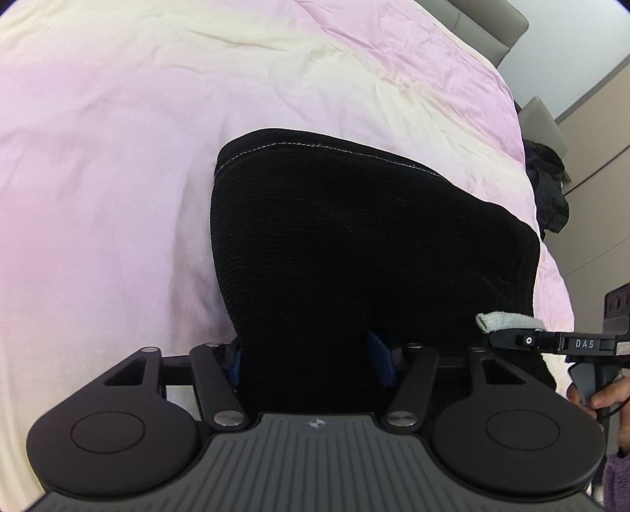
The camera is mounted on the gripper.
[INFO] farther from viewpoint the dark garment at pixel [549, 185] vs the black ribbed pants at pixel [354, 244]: dark garment
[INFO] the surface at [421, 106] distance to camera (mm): 448
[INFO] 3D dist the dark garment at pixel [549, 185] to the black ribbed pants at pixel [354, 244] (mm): 998
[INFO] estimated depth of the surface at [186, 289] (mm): 144
